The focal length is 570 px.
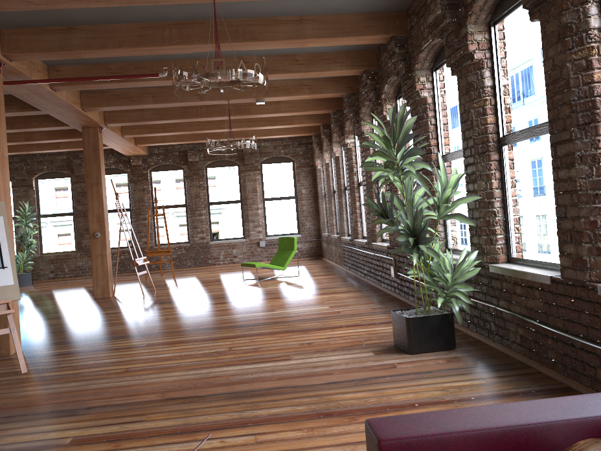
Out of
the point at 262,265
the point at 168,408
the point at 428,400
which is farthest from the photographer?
the point at 262,265

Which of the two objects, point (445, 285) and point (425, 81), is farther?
point (425, 81)

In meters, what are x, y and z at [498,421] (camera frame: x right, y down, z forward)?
(0.56, 0.55, 1.64)

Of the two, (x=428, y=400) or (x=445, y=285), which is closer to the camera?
(x=428, y=400)

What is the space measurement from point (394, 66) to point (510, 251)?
2.75 meters

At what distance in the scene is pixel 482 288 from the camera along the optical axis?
16.4 ft

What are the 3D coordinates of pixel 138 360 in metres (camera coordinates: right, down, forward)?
(-1.49, 1.24, 5.31)

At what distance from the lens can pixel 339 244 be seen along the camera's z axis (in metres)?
12.3

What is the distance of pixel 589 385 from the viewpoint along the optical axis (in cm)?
351

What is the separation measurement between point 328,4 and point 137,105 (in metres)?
4.17

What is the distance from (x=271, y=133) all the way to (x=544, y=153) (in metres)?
9.85

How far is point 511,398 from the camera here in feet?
11.7

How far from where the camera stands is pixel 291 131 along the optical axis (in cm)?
1354

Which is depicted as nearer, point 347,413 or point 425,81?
point 347,413

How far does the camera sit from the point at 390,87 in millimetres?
7491

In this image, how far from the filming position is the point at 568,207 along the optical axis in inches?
140

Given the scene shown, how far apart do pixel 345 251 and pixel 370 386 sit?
7774mm

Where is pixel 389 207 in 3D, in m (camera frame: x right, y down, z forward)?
(0.78, -0.16, 5.06)

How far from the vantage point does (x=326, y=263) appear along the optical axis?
45.7 ft

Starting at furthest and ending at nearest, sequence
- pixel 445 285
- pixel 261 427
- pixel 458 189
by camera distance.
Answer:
1. pixel 458 189
2. pixel 445 285
3. pixel 261 427

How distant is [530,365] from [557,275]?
762 millimetres

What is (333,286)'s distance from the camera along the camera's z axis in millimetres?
9470

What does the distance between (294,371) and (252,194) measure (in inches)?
437
